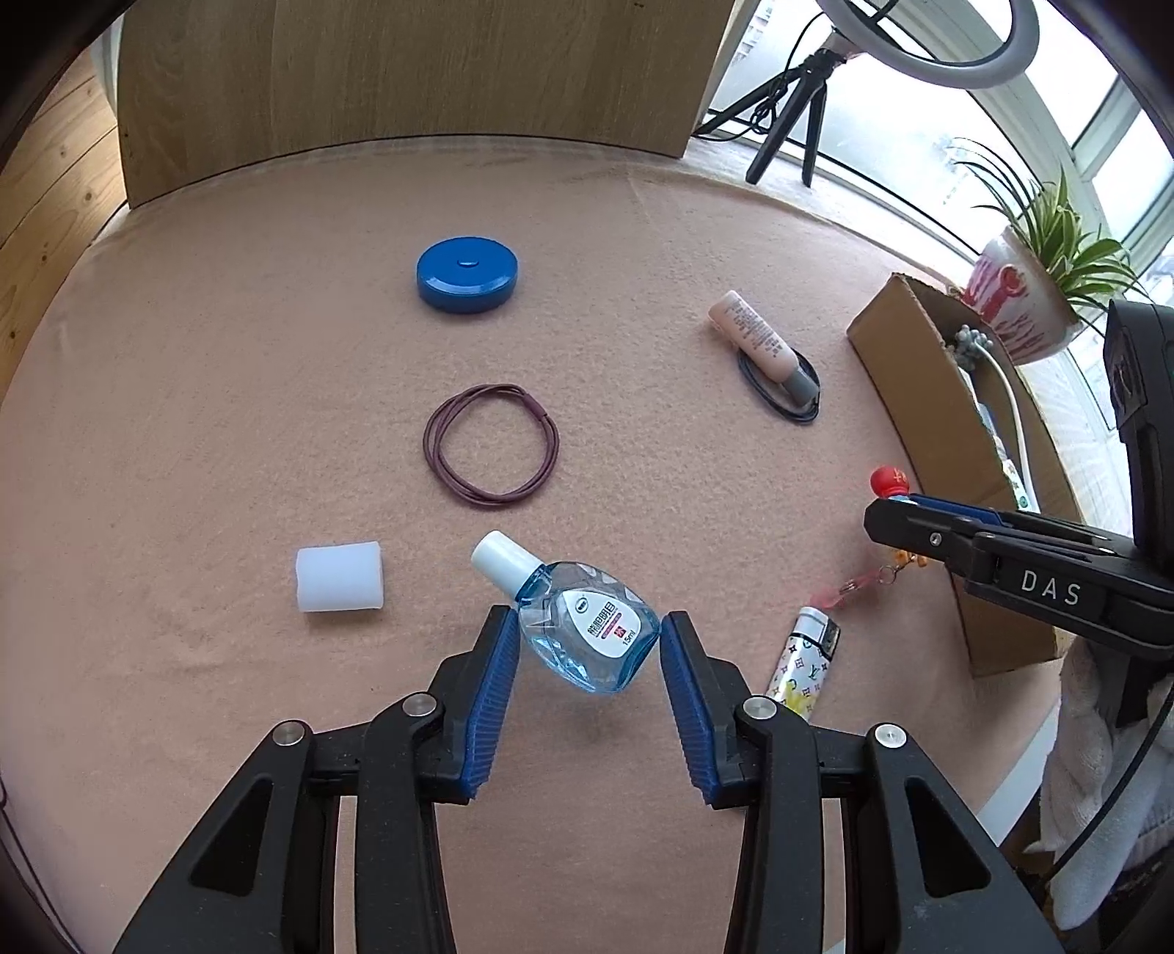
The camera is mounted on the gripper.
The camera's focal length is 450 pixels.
(1) In the real world, how wide is the bottle at (585,624), in metres?
Solution: 0.027
(2) What's the span of the bottle at (585,624) along its longest direction, in metres?
Solution: 0.055
(3) Check which of the patterned lighter and the white foam block is farther from the camera.
Solution: patterned lighter
(4) Please compute the straight-line distance between the bottle at (585,624) and the white foam block at (336,577). Answer in metres.
Solution: 0.079
